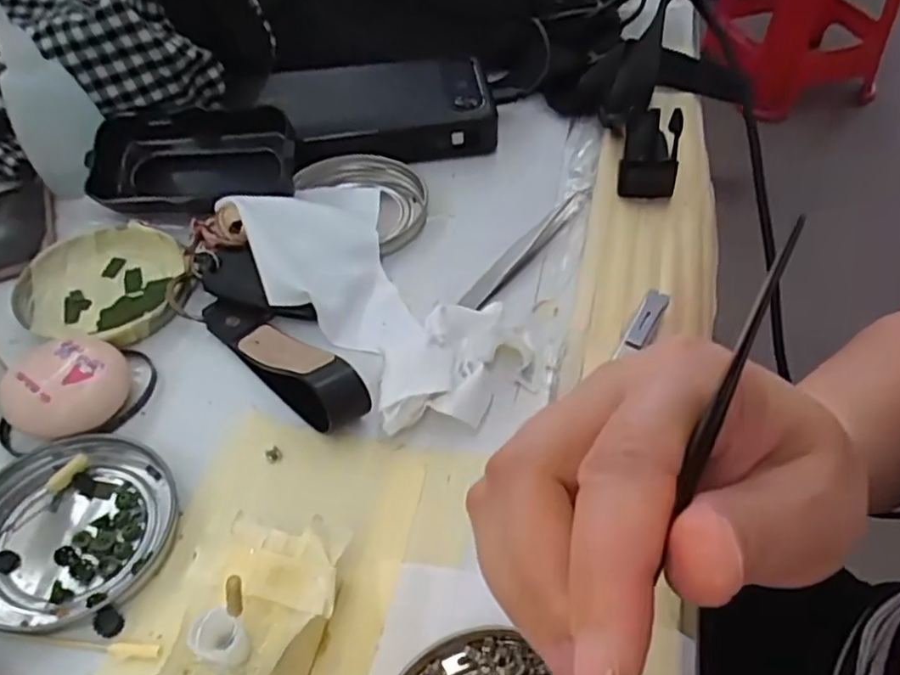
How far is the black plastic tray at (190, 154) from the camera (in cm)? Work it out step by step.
Edge pixels: (88, 169), (295, 156)
Real size ≈ 11.0 cm
Apparent size = √((295 − 88)² + (169 − 156)²) = 207 px
Focal length ≈ 670 px
Distance = focal length × real size / apparent size = 670 × 11.0 / 207 = 35.6 cm
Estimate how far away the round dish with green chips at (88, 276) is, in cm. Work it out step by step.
Edge pixels: (16, 283), (176, 282)
Real size ≈ 7.9 cm
Apparent size = √((176 − 16)² + (283 − 282)²) = 160 px
Distance = focal length × real size / apparent size = 670 × 7.9 / 160 = 33.1 cm
